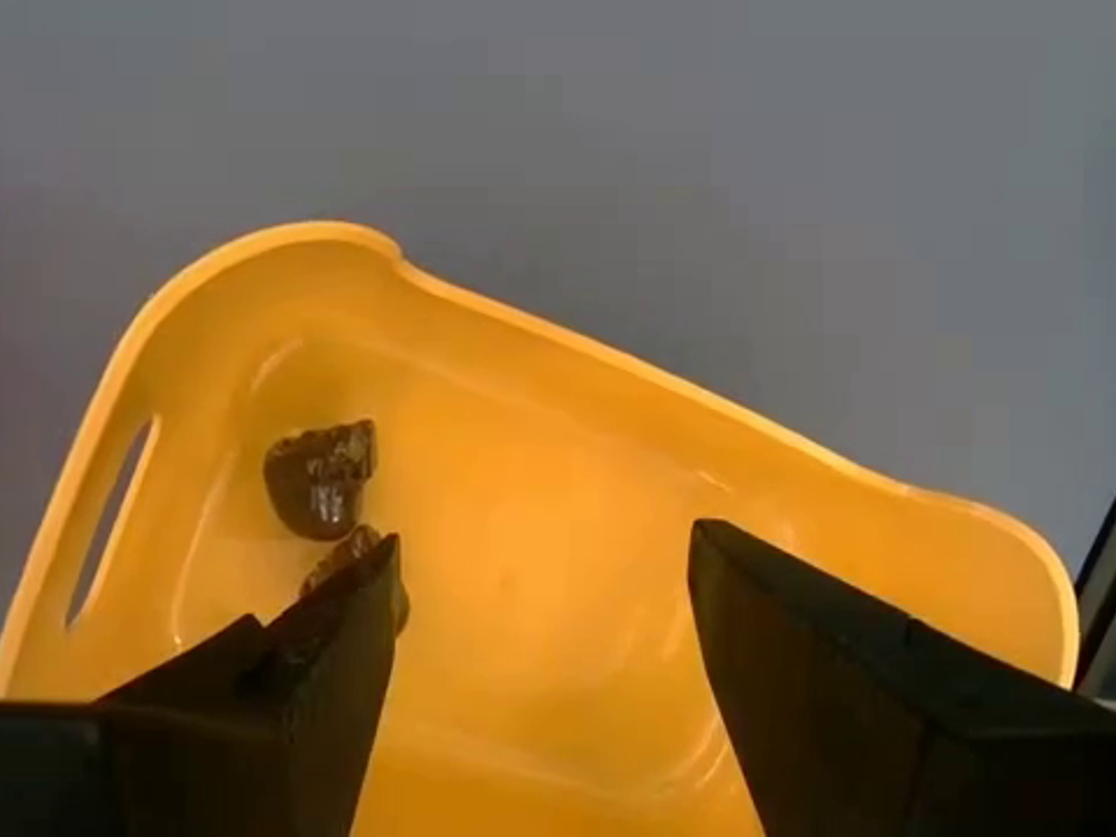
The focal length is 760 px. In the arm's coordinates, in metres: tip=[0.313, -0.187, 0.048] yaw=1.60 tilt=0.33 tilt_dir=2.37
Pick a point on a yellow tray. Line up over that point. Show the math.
Yellow tray: pixel (561, 454)
Spot straight below the gripper: (448, 489)
Gap right in the picture ≈ 0.024 m
Gap up in the picture ≈ 0.006 m
Picture right, in the arm's axes = (cos(yaw), sin(yaw)) = (cos(1.60), sin(1.60)) = (-0.029, 1.000)
Picture up, in the arm's axes = (-sin(yaw), cos(yaw)) = (-1.000, -0.029)
Move = gap right * picture right + gap up * picture up = 0.024 * (-0.029, 1.000) + 0.006 * (-1.000, -0.029) = (-0.007, 0.024) m
New position = tip + move = (0.313, -0.187) + (-0.007, 0.024) = (0.306, -0.163) m
Distance to move = sqrt((-0.007)^2 + 0.024^2) = 0.025 m
Lined up before moving (within 0.02 m)? 0.025 >= 0.02, so no
